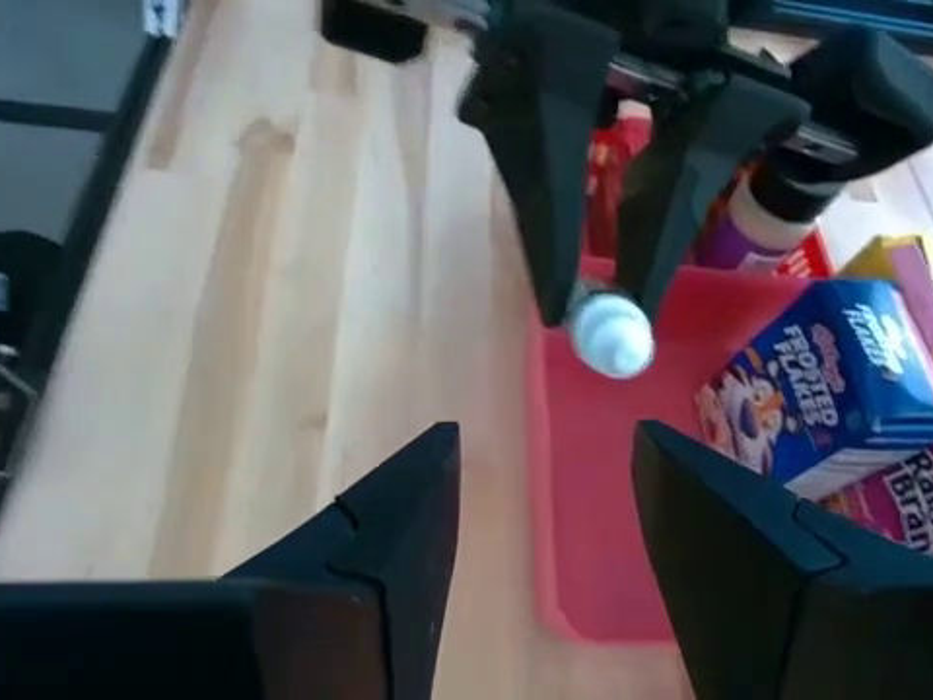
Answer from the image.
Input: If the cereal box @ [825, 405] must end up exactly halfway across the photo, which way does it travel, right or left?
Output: Left
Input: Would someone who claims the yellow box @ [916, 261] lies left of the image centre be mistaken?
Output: Yes
